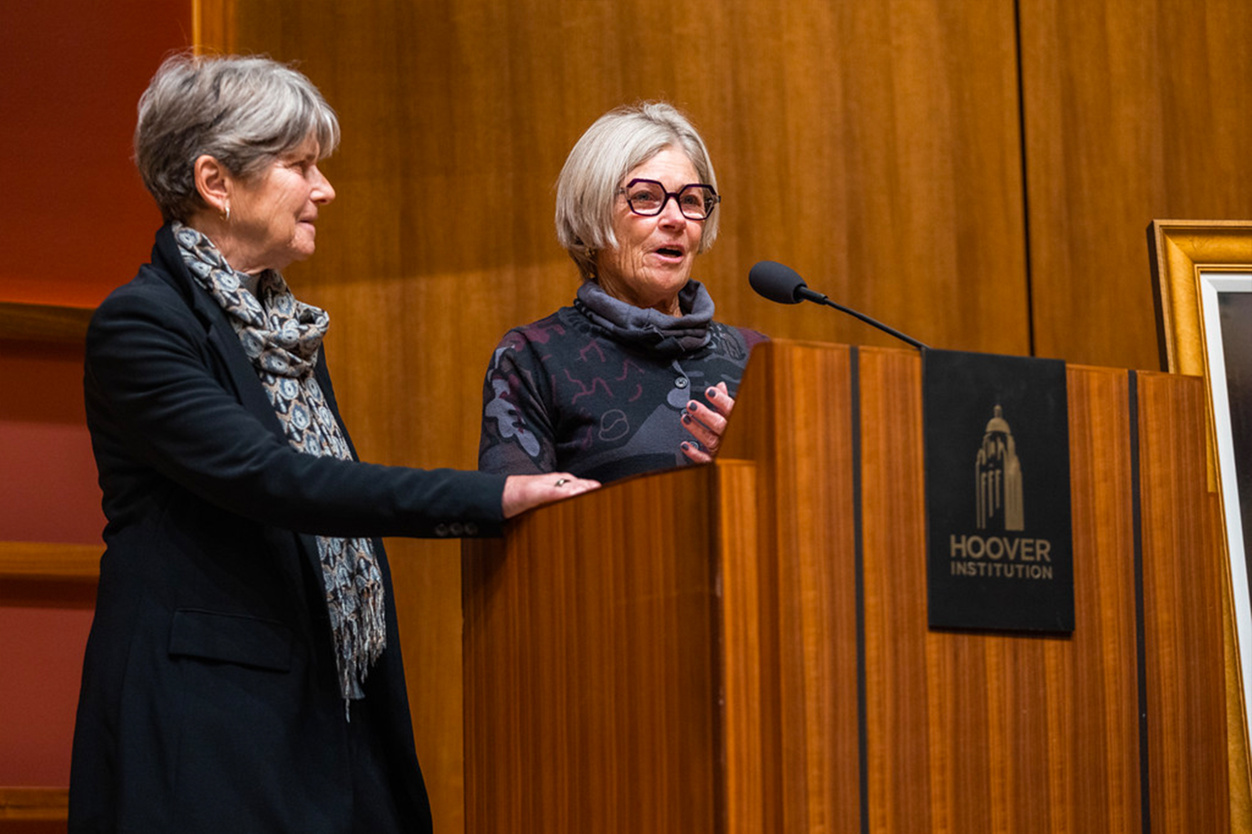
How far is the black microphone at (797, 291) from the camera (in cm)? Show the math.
Opposite edges: (750, 270), (926, 348)
Real size across the line of sight ≈ 19.7 cm
Apparent size = √((926 − 750)² + (348 − 270)²) = 193 px
Focal length ≈ 4030 px
Depth = focal length × real size ÷ apparent size = 4030 × 19.7 ÷ 193 = 411.4 cm
